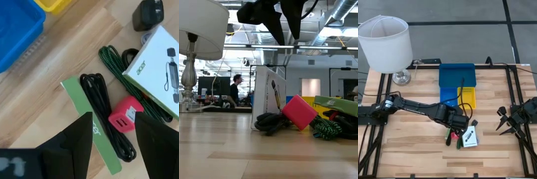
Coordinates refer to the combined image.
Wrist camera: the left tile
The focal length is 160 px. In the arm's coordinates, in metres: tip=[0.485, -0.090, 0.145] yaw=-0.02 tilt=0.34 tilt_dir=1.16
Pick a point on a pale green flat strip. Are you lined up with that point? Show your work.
Pale green flat strip: pixel (101, 141)
Going straight down, the gripper lands at: (96, 101)
Gap right in the image: about -0.002 m
Gap up in the image: about -0.037 m
Image right, in the arm's axes = (cos(yaw), sin(yaw)) = (cos(-0.02), sin(-0.02)) = (1.000, -0.020)
Image up, in the arm's axes = (-sin(yaw), cos(yaw)) = (0.020, 1.000)
Move = gap right * image right + gap up * image up = -0.002 * (1.000, -0.020) + (-0.037) * (0.020, 1.000) = (-0.003, -0.037) m
Goal = tip + move = (0.485, -0.090) + (-0.003, -0.037) = (0.482, -0.127) m
Distance to move = sqrt((-0.003)^2 + (-0.037)^2) = 0.037 m
Lined up (within 0.02 m)? 0.037 >= 0.02, so no
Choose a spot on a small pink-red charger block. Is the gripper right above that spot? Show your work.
Small pink-red charger block: pixel (125, 115)
Going straight down, the gripper lands at: (96, 101)
Gap right in the image: about 0.035 m
Gap up in the image: about -0.016 m
Image right, in the arm's axes = (cos(yaw), sin(yaw)) = (cos(-0.02), sin(-0.02)) = (1.000, -0.020)
Image up, in the arm's axes = (-sin(yaw), cos(yaw)) = (0.020, 1.000)
Move = gap right * image right + gap up * image up = 0.035 * (1.000, -0.020) + (-0.016) * (0.020, 1.000) = (0.035, -0.017) m
Goal = tip + move = (0.485, -0.090) + (0.035, -0.017) = (0.520, -0.107) m
Distance to move = sqrt(0.035^2 + (-0.017)^2) = 0.039 m
Lined up (within 0.02 m)? 0.039 >= 0.02, so no
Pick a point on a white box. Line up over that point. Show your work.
White box: pixel (168, 72)
Going straight down, the gripper lands at: (96, 101)
Gap right in the image: about 0.096 m
Gap up in the image: about 0.042 m
Image right, in the arm's axes = (cos(yaw), sin(yaw)) = (cos(-0.02), sin(-0.02)) = (1.000, -0.020)
Image up, in the arm's axes = (-sin(yaw), cos(yaw)) = (0.020, 1.000)
Move = gap right * image right + gap up * image up = 0.096 * (1.000, -0.020) + 0.042 * (0.020, 1.000) = (0.097, 0.040) m
Goal = tip + move = (0.485, -0.090) + (0.097, 0.040) = (0.582, -0.050) m
Distance to move = sqrt(0.097^2 + 0.040^2) = 0.105 m
Lined up to begin with (within 0.02 m)? 0.105 >= 0.02, so no
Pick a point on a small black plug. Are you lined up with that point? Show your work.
Small black plug: pixel (148, 12)
Going straight down, the gripper lands at: (96, 101)
Gap right in the image: about 0.069 m
Gap up in the image: about 0.122 m
Image right, in the arm's axes = (cos(yaw), sin(yaw)) = (cos(-0.02), sin(-0.02)) = (1.000, -0.020)
Image up, in the arm's axes = (-sin(yaw), cos(yaw)) = (0.020, 1.000)
Move = gap right * image right + gap up * image up = 0.069 * (1.000, -0.020) + 0.122 * (0.020, 1.000) = (0.071, 0.121) m
Goal = tip + move = (0.485, -0.090) + (0.071, 0.121) = (0.556, 0.031) m
Distance to move = sqrt(0.071^2 + 0.121^2) = 0.140 m
Lined up (within 0.02 m)? 0.140 >= 0.02, so no
